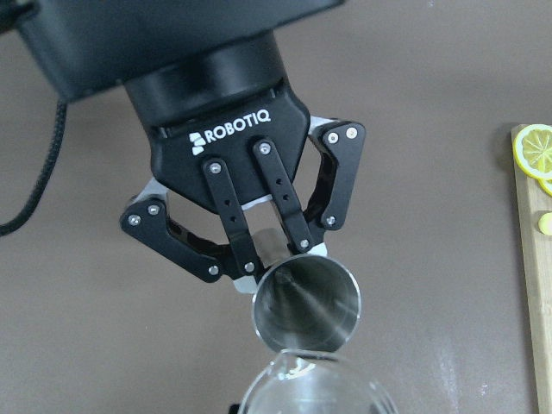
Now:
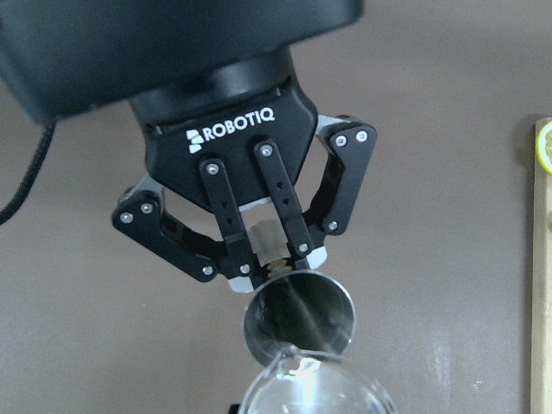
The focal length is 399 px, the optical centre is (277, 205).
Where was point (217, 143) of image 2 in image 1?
[218, 144]
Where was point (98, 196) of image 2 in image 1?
[98, 222]
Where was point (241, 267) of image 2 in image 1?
[246, 266]
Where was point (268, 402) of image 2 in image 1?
moved
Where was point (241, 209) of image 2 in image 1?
[243, 207]
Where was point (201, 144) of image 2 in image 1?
[203, 146]
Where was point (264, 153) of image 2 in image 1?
[263, 151]
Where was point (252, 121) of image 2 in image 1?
[250, 122]
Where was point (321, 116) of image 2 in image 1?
[313, 117]
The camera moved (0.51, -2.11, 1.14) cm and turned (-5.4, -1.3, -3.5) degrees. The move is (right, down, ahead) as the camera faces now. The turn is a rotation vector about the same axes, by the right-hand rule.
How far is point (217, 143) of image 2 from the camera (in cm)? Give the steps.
Same point in image 1: (218, 144)
Lens distortion: small
Without the rotation = (218, 144) rotated by (5.4, 1.3, 3.5) degrees = (231, 102)
Parallax in y = 102 - 143 = -41 px
Pixels from centre = 102 - 205 = -103 px
Depth = (focal length * move down - pixels from centre * move ahead) / parallax = (399 * (-2.11) - (-103) * 1.14) / (-41) = (-841.89 - (-117.42)) / (-41) = -724.47 / (-41) = 17.7 cm
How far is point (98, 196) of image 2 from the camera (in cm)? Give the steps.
Same point in image 1: (98, 222)
Lens distortion: small
Without the rotation = (98, 222) rotated by (5.4, 1.3, 3.5) degrees = (109, 174)
Parallax in y = 174 - 196 = -22 px
Pixels from centre = 174 - 205 = -31 px
Depth = (focal length * move down - pixels from centre * move ahead) / parallax = (399 * (-2.11) - (-31) * 1.14) / (-22) = (-841.89 - (-35.34)) / (-22) = -806.55 / (-22) = 36.7 cm
